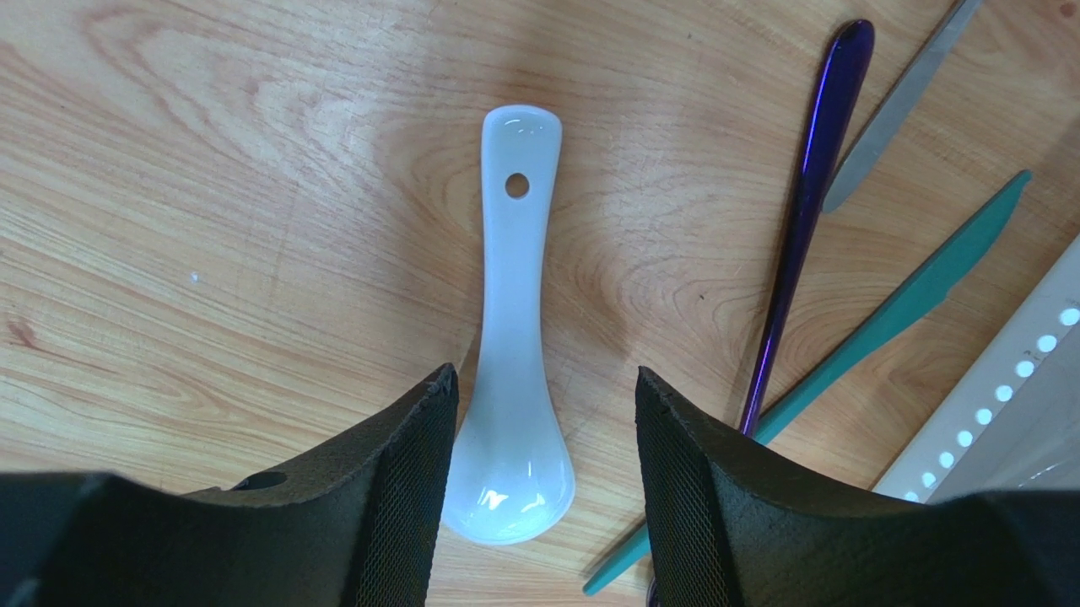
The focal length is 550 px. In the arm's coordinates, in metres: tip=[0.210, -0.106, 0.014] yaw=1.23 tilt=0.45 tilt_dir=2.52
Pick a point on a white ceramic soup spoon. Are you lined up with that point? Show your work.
White ceramic soup spoon: pixel (514, 316)
Going straight down, the gripper lands at: (542, 367)
Offset right in the picture: about -0.008 m
Offset up in the picture: about 0.016 m
Picture right, in the arm's axes = (cos(yaw), sin(yaw)) = (cos(1.23), sin(1.23)) = (0.334, 0.942)
Picture up, in the arm's axes = (-sin(yaw), cos(yaw)) = (-0.942, 0.334)
Move = offset right * picture right + offset up * picture up = -0.008 * (0.334, 0.942) + 0.016 * (-0.942, 0.334) = (-0.018, -0.002) m
New position = tip + move = (0.210, -0.106) + (-0.018, -0.002) = (0.192, -0.108) m
Distance to move = sqrt((-0.018)^2 + (-0.002)^2) = 0.018 m
Lined up (within 0.02 m)? 0.018 < 0.02, so yes
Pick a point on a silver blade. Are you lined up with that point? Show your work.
Silver blade: pixel (900, 108)
Going straight down, the gripper lands at: (542, 367)
Offset right in the picture: about 0.089 m
Offset up in the picture: about 0.069 m
Picture right, in the arm's axes = (cos(yaw), sin(yaw)) = (cos(1.23), sin(1.23)) = (0.334, 0.942)
Picture up, in the arm's axes = (-sin(yaw), cos(yaw)) = (-0.942, 0.334)
Move = offset right * picture right + offset up * picture up = 0.089 * (0.334, 0.942) + 0.069 * (-0.942, 0.334) = (-0.035, 0.107) m
New position = tip + move = (0.210, -0.106) + (-0.035, 0.107) = (0.175, 0.001) m
Distance to move = sqrt((-0.035)^2 + 0.107^2) = 0.113 m
Lined up (within 0.02 m)? 0.113 >= 0.02, so no
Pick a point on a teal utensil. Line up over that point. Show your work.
Teal utensil: pixel (906, 303)
Going straight down, the gripper lands at: (542, 367)
Offset right in the picture: about 0.109 m
Offset up in the picture: about 0.013 m
Picture right, in the arm's axes = (cos(yaw), sin(yaw)) = (cos(1.23), sin(1.23)) = (0.334, 0.942)
Picture up, in the arm's axes = (-sin(yaw), cos(yaw)) = (-0.942, 0.334)
Move = offset right * picture right + offset up * picture up = 0.109 * (0.334, 0.942) + 0.013 * (-0.942, 0.334) = (0.024, 0.107) m
New position = tip + move = (0.210, -0.106) + (0.024, 0.107) = (0.234, 0.001) m
Distance to move = sqrt(0.024^2 + 0.107^2) = 0.110 m
Already lined up (within 0.02 m)? 0.110 >= 0.02, so no
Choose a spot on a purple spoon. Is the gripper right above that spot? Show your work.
Purple spoon: pixel (812, 190)
Going straight down, the gripper lands at: (542, 367)
Offset right in the picture: about 0.070 m
Offset up in the picture: about 0.048 m
Picture right, in the arm's axes = (cos(yaw), sin(yaw)) = (cos(1.23), sin(1.23)) = (0.334, 0.942)
Picture up, in the arm's axes = (-sin(yaw), cos(yaw)) = (-0.942, 0.334)
Move = offset right * picture right + offset up * picture up = 0.070 * (0.334, 0.942) + 0.048 * (-0.942, 0.334) = (-0.022, 0.082) m
New position = tip + move = (0.210, -0.106) + (-0.022, 0.082) = (0.188, -0.024) m
Distance to move = sqrt((-0.022)^2 + 0.082^2) = 0.085 m
Lined up (within 0.02 m)? 0.085 >= 0.02, so no
